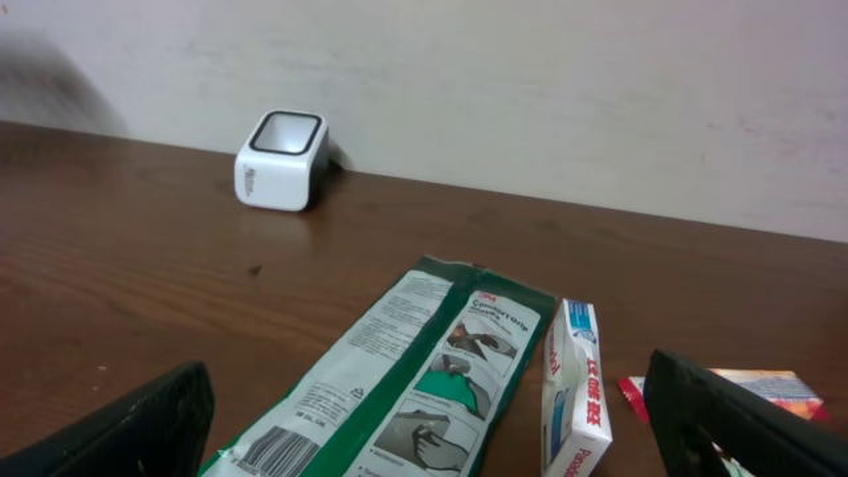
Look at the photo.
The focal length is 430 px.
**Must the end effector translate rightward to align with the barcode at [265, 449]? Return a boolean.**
False

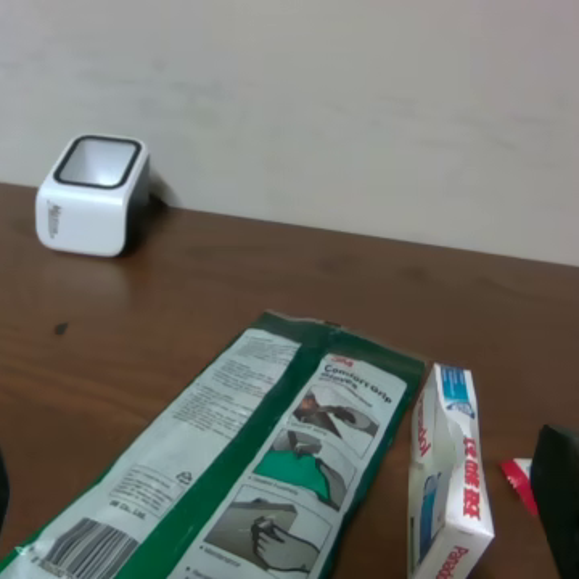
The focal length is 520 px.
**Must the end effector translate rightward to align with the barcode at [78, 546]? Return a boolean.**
False

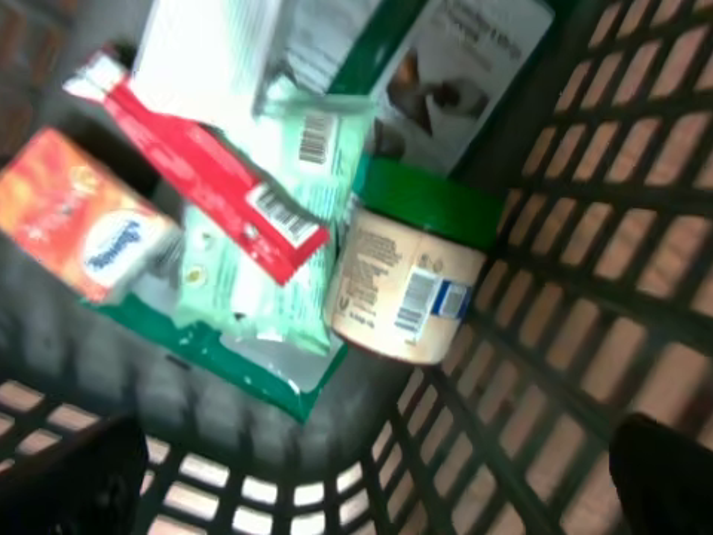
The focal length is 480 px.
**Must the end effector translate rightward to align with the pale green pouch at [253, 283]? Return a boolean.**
False

